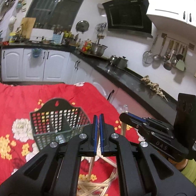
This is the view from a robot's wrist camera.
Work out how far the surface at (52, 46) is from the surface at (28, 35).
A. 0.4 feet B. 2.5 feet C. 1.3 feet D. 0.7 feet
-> B
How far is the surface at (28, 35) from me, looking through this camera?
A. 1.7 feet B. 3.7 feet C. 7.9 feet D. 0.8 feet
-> B
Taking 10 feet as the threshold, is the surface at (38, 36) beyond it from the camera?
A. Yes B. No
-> B
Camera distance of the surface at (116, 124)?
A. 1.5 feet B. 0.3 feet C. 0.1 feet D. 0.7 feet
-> A
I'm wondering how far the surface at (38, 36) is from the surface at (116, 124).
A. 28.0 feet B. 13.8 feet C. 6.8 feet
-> C
